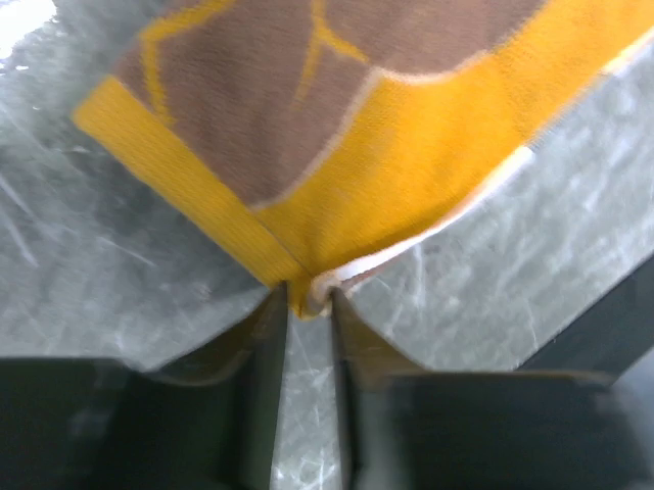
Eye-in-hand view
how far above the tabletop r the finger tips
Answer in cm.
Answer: 1.6
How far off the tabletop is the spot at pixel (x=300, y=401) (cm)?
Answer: 0.0
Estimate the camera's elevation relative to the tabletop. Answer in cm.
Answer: 13.1
